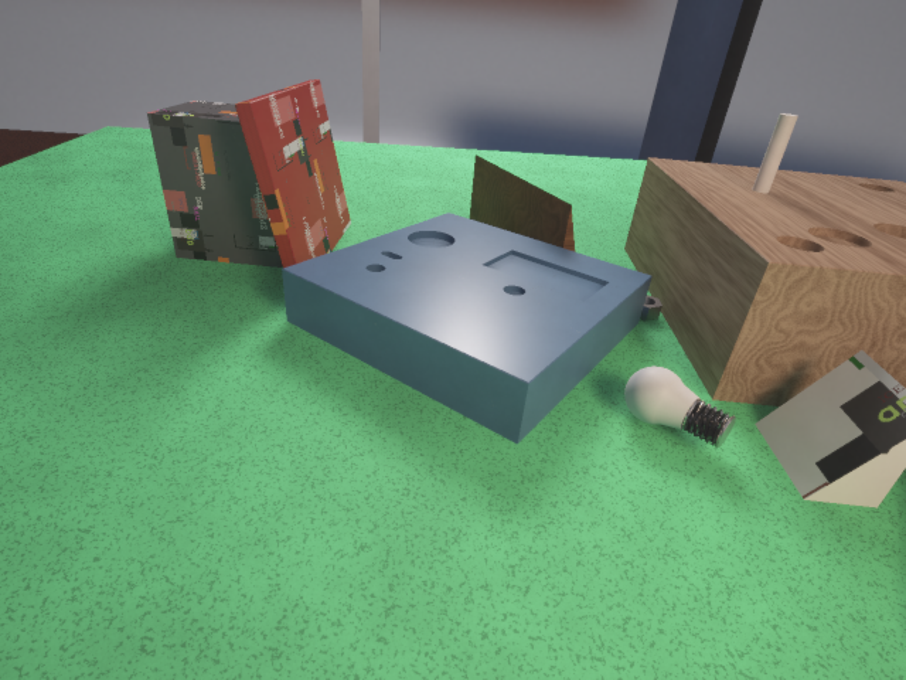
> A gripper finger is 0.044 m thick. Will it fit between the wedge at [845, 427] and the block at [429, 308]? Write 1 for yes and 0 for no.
1
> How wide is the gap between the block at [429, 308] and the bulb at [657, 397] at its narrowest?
~0.025 m
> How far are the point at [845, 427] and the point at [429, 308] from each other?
~0.193 m
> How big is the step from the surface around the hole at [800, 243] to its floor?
~0.005 m
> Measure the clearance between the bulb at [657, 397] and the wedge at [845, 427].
~0.027 m
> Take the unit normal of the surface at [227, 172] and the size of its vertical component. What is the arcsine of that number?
~0°
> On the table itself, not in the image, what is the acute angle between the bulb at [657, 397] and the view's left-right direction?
~46°
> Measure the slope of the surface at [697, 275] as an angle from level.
~90°
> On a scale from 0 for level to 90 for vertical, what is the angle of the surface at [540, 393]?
~90°
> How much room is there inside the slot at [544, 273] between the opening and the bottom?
~0.003 m
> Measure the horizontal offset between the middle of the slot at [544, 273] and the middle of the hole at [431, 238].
~0.083 m
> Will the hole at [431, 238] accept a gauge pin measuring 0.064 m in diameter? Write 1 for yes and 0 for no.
0
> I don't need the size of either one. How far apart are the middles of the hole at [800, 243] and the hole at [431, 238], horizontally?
~0.206 m
